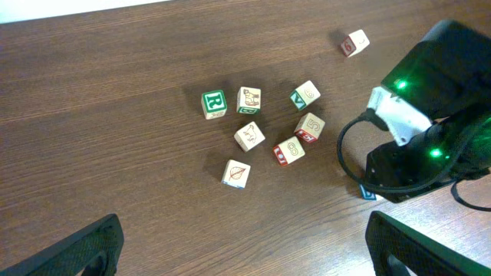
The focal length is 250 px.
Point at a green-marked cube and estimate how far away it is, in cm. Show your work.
Location: (213, 103)
Edge pixels: (203, 107), (226, 101)
Apparent size = √((226 − 203)² + (107 − 101)²) = 24 px
Actual size ≈ 3.3 cm
Distance from the camera = focal length × actual size ÷ apparent size = 250 × 3.3 ÷ 24 = 34.4 cm
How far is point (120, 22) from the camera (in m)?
0.379
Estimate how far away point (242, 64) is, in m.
0.404
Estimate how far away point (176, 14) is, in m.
0.401
